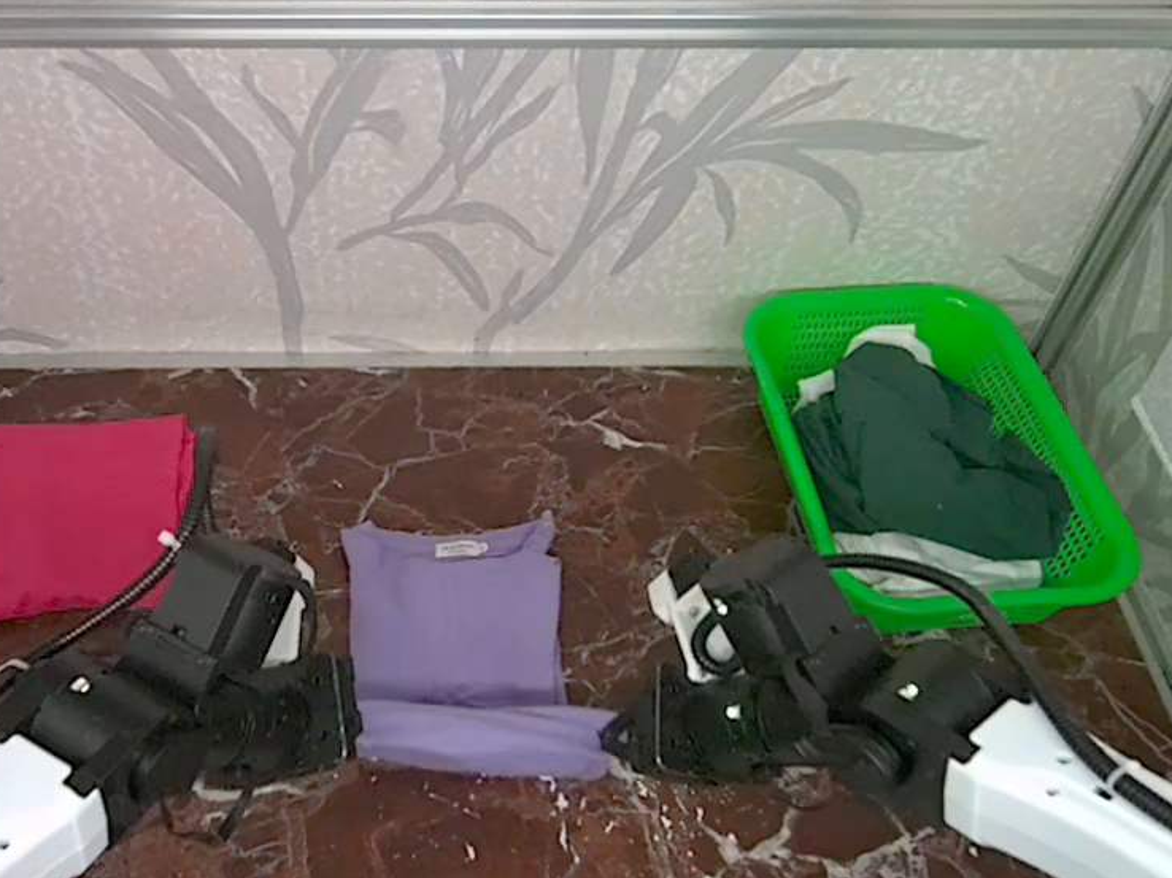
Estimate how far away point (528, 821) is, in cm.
91.8
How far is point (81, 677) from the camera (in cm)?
55.3
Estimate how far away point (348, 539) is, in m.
1.070
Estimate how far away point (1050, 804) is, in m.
0.517
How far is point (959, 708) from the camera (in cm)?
56.6
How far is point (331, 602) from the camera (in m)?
1.051
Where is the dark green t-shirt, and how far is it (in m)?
(896, 434), 1.024 m
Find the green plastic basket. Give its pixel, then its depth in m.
(1099, 566), 1.002 m
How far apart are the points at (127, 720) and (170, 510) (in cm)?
56.8
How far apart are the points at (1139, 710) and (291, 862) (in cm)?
71.6
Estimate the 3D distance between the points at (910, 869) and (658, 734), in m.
0.336
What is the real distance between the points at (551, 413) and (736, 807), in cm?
44.2
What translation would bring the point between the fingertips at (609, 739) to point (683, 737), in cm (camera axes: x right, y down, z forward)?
3.2, -2.3, -9.6
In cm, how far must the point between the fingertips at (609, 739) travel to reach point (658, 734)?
10.9
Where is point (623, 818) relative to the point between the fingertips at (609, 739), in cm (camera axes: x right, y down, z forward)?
2.8, 9.0, 11.8
